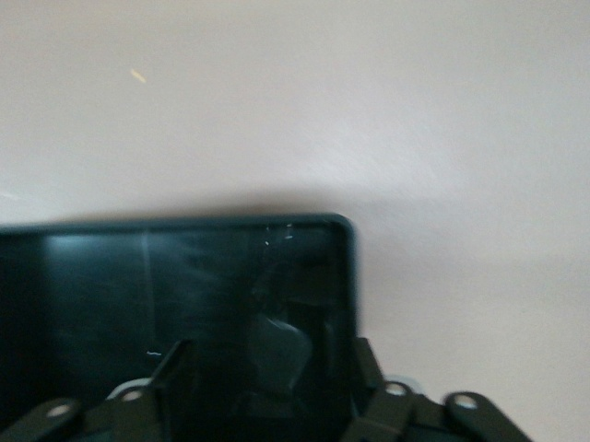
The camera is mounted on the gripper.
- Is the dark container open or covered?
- Open
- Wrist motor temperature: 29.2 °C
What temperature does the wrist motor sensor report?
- 29.2 °C
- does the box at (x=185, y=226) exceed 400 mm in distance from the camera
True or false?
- false
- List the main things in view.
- Dark tray, pale surface, black gripper fingers
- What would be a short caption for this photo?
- Gripper above a dark tray on a pale surface
